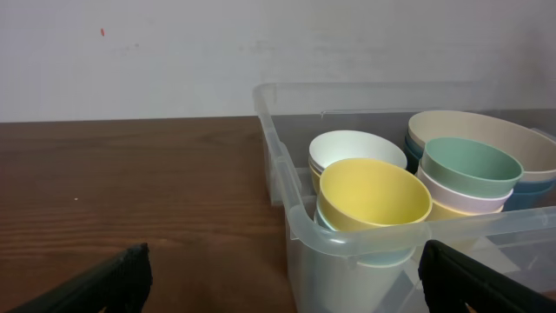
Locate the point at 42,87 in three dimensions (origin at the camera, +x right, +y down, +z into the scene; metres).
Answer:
(-0.450, -0.132, 0.528)

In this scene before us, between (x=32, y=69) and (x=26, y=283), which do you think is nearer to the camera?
(x=26, y=283)

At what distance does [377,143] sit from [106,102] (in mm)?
517

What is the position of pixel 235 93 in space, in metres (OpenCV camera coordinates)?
(-0.091, -0.131, 0.583)

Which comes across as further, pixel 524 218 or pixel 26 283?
pixel 26 283

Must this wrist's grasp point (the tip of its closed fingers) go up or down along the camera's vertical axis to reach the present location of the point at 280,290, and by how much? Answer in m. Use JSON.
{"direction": "down", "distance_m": 0.093}

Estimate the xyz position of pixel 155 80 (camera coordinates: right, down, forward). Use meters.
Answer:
(-0.244, -0.150, 0.549)

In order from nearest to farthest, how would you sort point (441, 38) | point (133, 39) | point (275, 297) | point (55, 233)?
1. point (275, 297)
2. point (55, 233)
3. point (133, 39)
4. point (441, 38)

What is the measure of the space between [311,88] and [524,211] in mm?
267

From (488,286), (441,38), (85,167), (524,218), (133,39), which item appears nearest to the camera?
(488,286)

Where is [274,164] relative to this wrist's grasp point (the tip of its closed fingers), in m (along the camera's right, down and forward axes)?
(-0.003, -0.028, 0.114)

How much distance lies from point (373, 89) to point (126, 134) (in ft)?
1.45

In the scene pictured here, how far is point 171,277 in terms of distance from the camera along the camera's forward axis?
27.3 cm

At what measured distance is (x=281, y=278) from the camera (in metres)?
0.28

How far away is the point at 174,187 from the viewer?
395mm

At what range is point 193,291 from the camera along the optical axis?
10.31 inches

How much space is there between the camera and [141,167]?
17.08 inches

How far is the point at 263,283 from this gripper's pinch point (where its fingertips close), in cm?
19.8

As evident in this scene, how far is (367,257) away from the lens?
166 mm

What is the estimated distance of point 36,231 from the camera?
316mm

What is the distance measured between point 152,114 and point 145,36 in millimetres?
152

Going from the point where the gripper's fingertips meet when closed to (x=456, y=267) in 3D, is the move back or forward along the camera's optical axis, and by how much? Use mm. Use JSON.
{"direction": "back", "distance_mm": 25}

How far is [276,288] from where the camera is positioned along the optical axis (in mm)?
269

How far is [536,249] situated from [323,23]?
1.546 ft

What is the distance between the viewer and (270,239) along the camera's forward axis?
32.1 cm

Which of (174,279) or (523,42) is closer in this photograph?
(174,279)

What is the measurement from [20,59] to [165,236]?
1.525 ft
